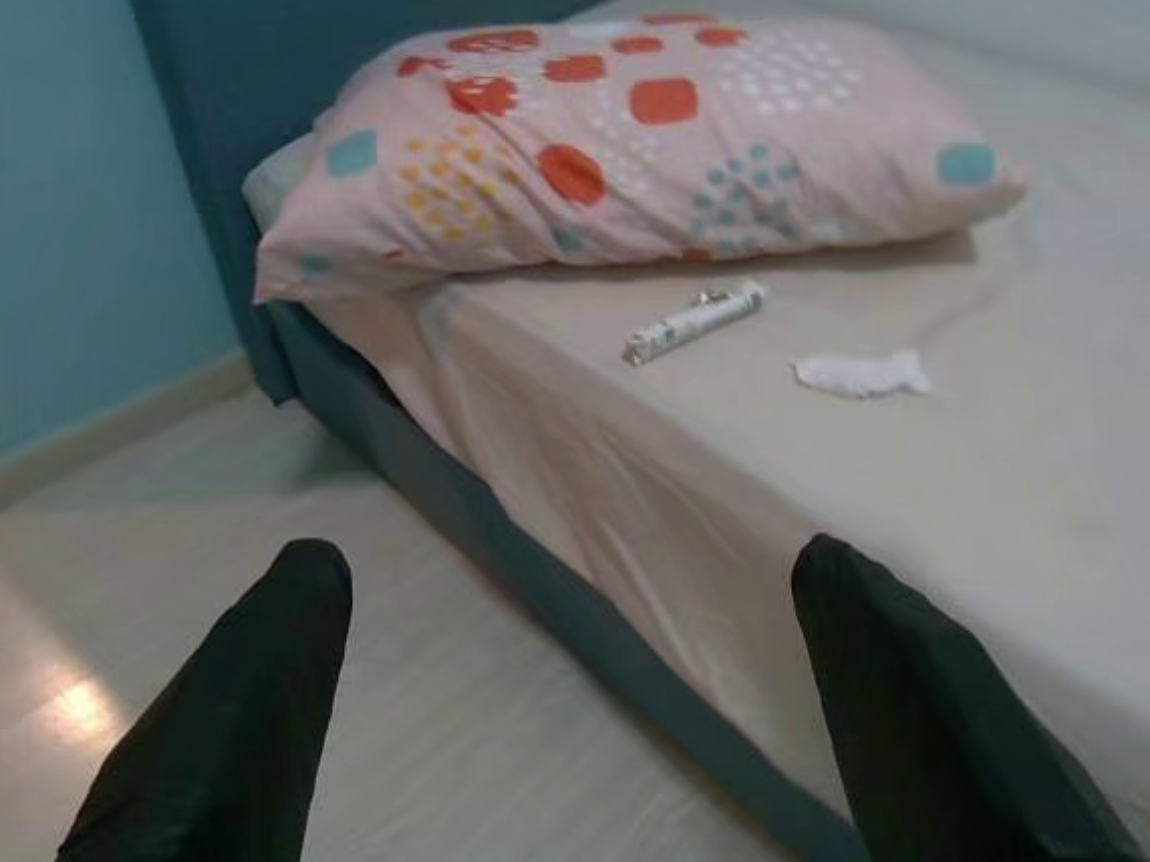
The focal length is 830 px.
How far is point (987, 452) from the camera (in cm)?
58.1
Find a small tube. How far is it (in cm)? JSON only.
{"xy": [693, 325], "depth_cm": 70.4}
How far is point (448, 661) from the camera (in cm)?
101.4
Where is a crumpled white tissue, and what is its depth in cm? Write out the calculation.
Location: (860, 373)
Opposite edges: (797, 381), (925, 370)
Size in the image = √((925 - 797)² + (381 - 370)²) = 128 px
Actual size ≈ 10.3 cm
Distance from the camera = focal length × actual size / size in the image = 830 × 10.3 / 128 = 66.8 cm
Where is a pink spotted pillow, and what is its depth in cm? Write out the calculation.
Location: (627, 150)
Opposite edges: (305, 173), (958, 109)
Size in the image = √((958 - 305)² + (173 - 109)²) = 656 px
Actual size ≈ 57.0 cm
Distance from the camera = focal length × actual size / size in the image = 830 × 57.0 / 656 = 72.1 cm
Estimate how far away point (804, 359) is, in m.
0.66
